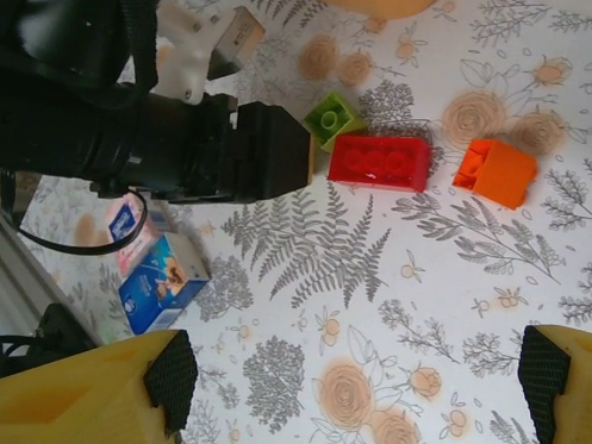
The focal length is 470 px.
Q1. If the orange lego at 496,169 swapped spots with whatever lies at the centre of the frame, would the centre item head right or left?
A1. right

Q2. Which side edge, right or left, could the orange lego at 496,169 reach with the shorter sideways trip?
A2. right

